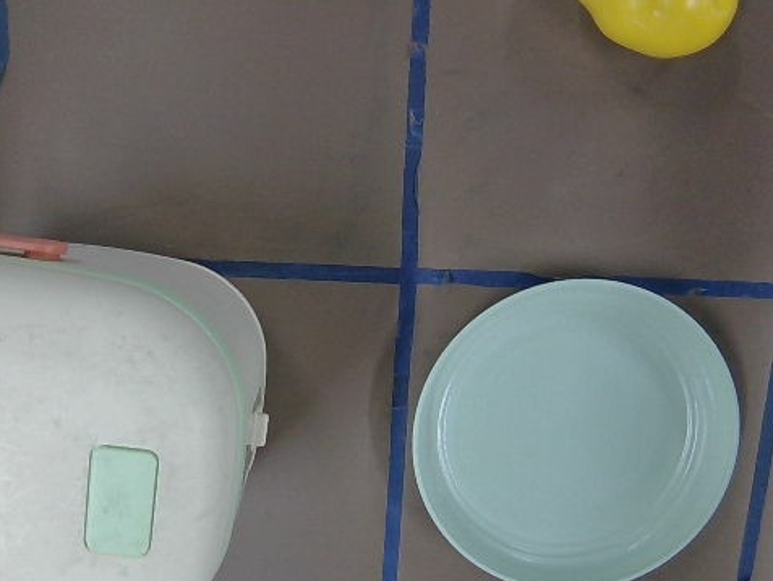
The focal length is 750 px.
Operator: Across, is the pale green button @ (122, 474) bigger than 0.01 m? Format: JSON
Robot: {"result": true}
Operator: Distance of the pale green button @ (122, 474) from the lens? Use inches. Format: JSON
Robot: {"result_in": 12}
